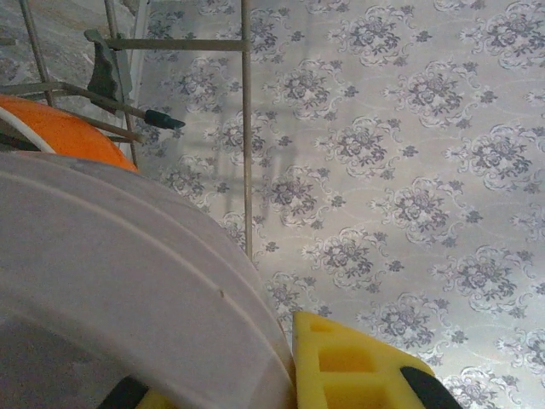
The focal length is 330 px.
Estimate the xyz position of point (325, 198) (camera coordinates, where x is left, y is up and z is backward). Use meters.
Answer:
(-0.055, 0.006, -0.351)

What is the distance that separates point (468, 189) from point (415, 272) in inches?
3.72

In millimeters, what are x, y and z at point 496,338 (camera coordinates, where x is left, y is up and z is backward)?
(-208, -125, -308)

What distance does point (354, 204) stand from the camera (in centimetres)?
34.3

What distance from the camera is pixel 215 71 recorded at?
0.384m

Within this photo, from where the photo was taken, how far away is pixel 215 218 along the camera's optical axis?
378 millimetres

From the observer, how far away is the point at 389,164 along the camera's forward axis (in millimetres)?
336

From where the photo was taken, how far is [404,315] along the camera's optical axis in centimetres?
32.8

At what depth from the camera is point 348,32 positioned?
1.143 feet

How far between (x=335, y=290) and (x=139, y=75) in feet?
1.096

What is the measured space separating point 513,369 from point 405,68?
0.304 m

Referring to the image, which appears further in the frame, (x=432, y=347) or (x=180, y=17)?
(x=180, y=17)

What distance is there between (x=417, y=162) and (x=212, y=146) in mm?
221

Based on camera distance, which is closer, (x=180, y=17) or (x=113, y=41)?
(x=113, y=41)

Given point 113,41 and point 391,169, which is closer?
point 113,41

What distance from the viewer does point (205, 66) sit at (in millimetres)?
387

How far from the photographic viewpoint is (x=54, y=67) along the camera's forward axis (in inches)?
9.53

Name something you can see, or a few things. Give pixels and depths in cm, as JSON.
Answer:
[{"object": "pale bowl", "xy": [128, 290], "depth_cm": 4.9}, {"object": "flowered wall", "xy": [409, 153], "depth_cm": 33.2}, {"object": "orange bowl", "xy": [64, 128], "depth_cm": 13.6}]
